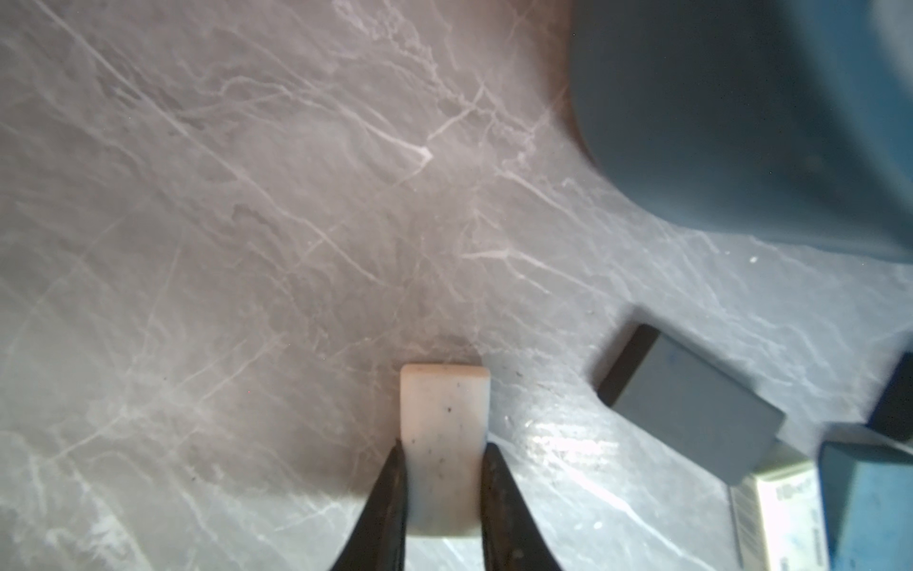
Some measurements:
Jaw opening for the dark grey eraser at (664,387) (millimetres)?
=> About 24 millimetres across.
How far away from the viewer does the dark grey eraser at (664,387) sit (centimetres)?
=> I'd say 8.8 centimetres.
